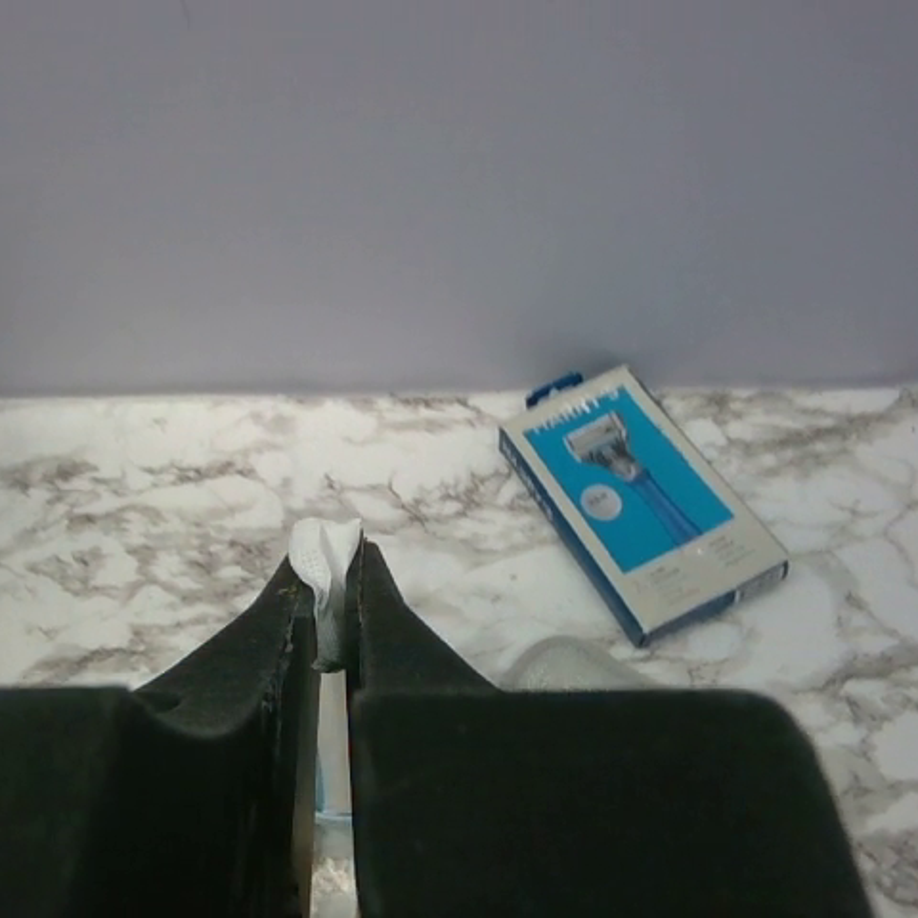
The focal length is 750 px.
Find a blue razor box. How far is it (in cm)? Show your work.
Location: (658, 530)
Endpoints: (561, 381), (719, 611)
Size in the image = √((719 − 561)² + (611 − 381)²) = 279 px
True size ≈ 21.0 cm
Distance from the camera = focal length × true size ÷ size in the image = 750 × 21.0 ÷ 279 = 56.5 cm
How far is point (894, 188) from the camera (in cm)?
44.3
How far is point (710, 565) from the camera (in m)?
0.496
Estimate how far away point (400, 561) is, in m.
0.567
